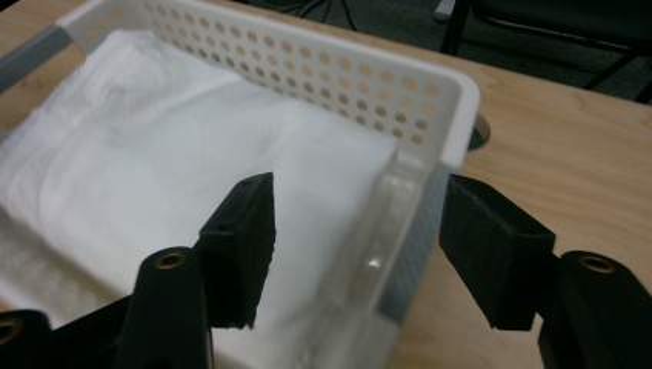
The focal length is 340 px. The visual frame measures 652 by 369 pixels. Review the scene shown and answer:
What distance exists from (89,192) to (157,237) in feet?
0.172

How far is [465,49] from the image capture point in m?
1.172

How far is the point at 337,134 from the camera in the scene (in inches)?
7.54

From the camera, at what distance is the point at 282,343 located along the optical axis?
0.151 m

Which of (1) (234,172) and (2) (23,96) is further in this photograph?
(2) (23,96)

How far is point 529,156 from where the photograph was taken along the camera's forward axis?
0.262 m

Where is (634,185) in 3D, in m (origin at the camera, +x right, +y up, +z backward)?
(0.226, -0.001, -0.243)

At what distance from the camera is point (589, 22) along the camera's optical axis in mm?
632

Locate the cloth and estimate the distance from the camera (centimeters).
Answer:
[153, 177], 18.6 centimeters

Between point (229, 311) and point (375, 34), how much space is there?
1428mm

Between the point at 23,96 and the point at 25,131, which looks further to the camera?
the point at 23,96

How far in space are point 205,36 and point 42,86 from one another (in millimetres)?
201

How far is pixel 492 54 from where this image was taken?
1.150 metres

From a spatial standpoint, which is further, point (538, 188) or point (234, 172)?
point (538, 188)

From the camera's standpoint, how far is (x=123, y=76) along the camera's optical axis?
0.222 m

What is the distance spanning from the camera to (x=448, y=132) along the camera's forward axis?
0.568ft

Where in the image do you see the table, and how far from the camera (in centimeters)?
[569,145], 26.5 centimeters

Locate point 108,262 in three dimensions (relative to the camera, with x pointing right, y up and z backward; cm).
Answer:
(-11.6, -4.2, -17.8)

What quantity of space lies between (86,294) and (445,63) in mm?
341
